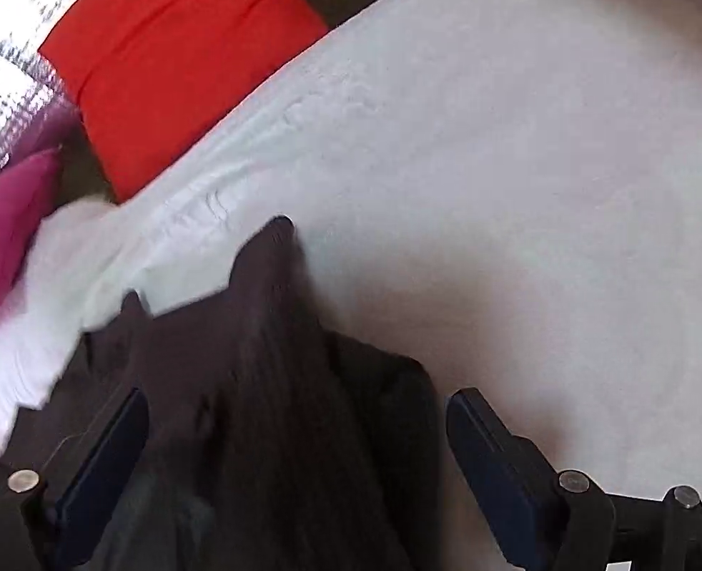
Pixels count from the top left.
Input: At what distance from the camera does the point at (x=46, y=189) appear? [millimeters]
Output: Roughly 566 mm from the viewpoint.
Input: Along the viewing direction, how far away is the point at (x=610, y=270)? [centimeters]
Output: It's about 16.9 cm away.
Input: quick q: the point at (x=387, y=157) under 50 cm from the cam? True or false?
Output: True
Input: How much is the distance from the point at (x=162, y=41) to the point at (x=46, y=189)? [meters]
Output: Approximately 0.312 m.
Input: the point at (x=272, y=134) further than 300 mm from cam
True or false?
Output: True
